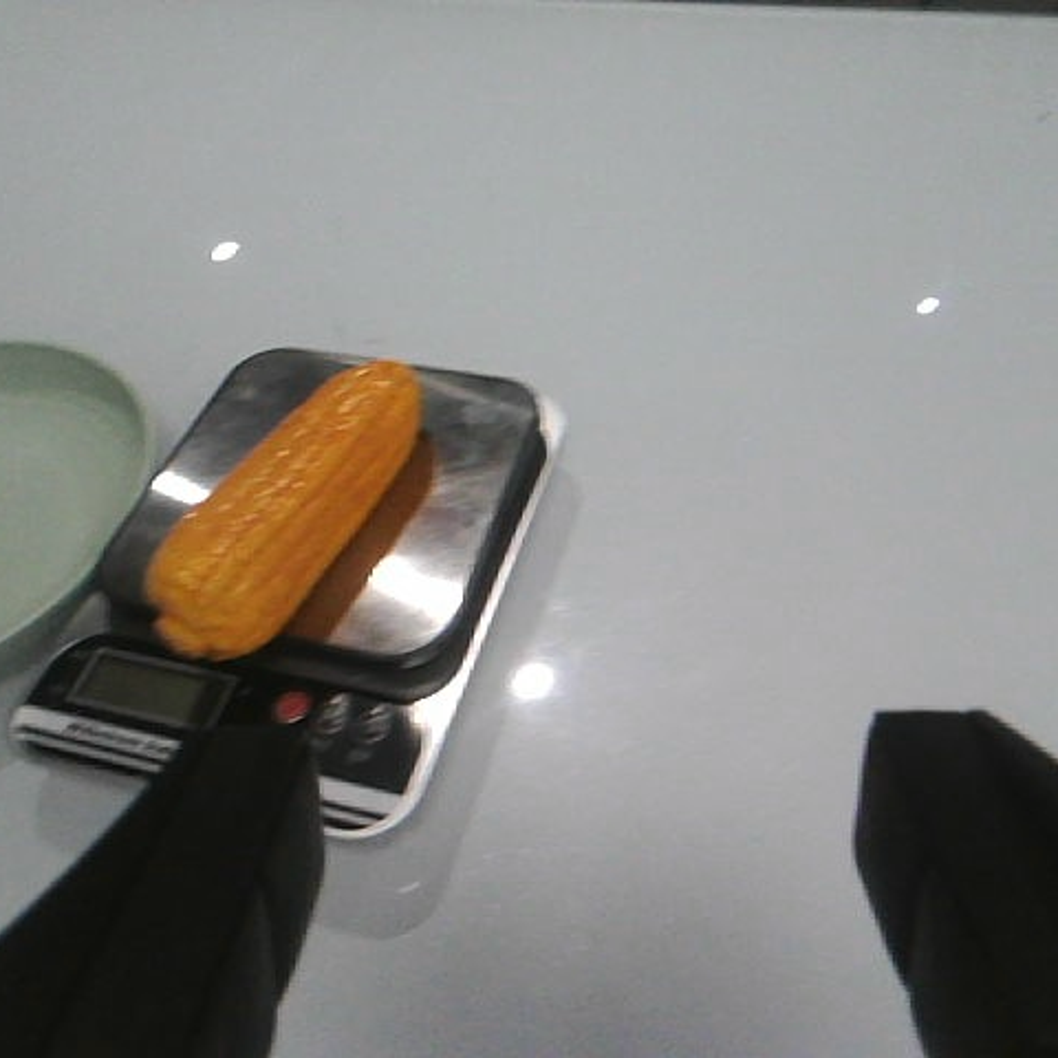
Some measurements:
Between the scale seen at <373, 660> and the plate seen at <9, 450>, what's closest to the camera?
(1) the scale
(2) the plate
(1)
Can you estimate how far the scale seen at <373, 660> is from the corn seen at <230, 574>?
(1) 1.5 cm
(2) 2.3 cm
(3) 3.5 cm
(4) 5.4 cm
(4)
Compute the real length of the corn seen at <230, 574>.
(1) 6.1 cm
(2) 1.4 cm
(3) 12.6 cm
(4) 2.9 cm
(3)
